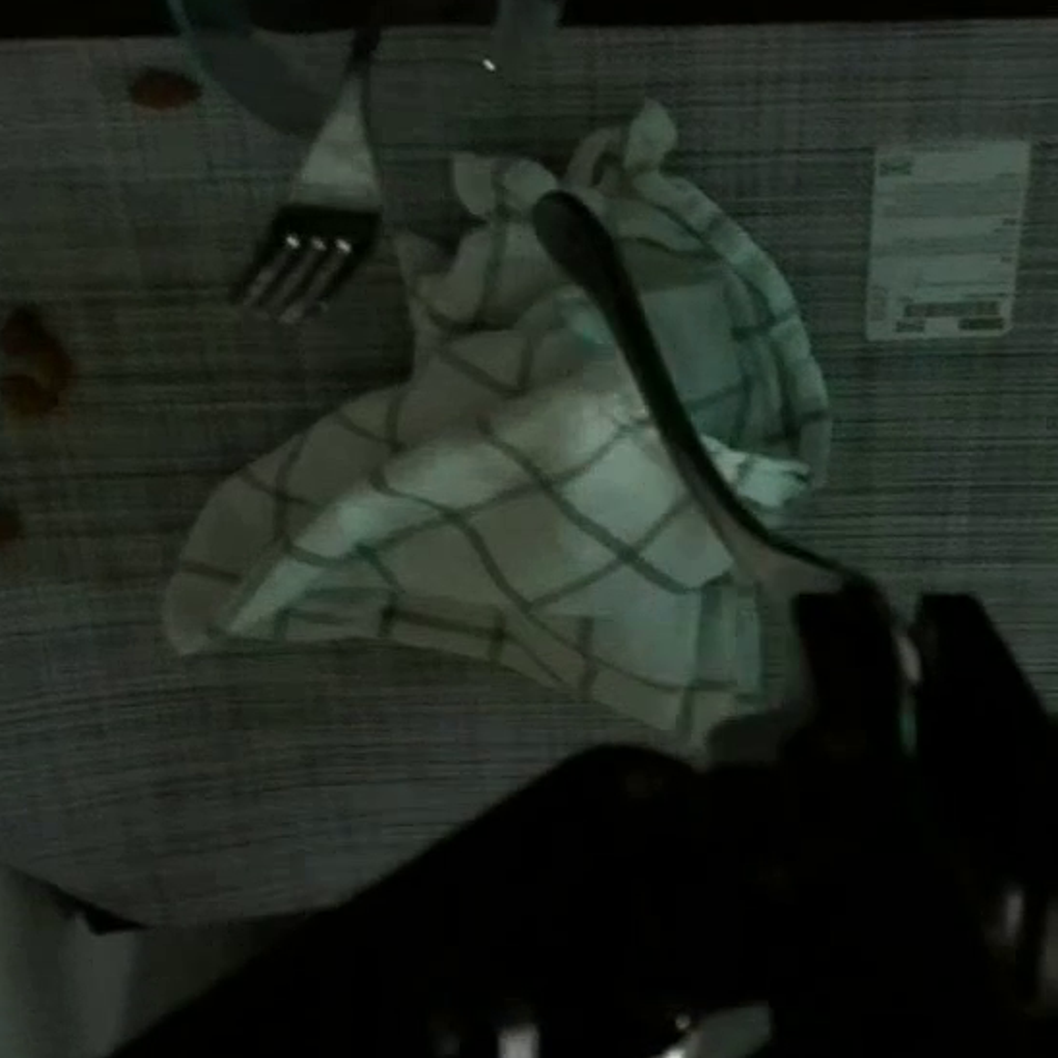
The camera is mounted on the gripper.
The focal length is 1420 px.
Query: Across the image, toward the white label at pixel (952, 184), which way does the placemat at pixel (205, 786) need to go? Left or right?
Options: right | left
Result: right
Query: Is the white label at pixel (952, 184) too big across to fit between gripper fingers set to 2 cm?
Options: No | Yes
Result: Yes
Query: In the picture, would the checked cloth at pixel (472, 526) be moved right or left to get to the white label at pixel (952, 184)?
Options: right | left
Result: right
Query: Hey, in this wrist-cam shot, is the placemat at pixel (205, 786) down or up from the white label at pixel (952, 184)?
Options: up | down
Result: down
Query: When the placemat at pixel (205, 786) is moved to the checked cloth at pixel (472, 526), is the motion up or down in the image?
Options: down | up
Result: up
